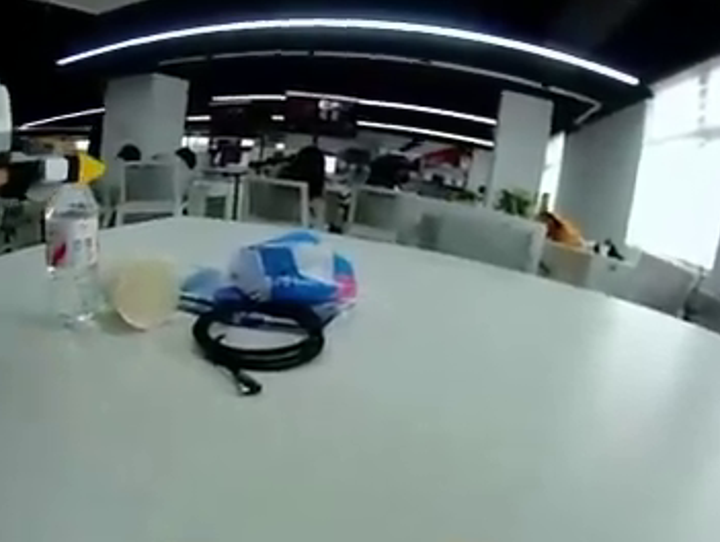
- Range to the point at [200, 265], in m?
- Maybe 0.721 m.
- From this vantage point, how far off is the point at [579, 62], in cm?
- Depth: 399.6 cm.
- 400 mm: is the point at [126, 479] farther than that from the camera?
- No.
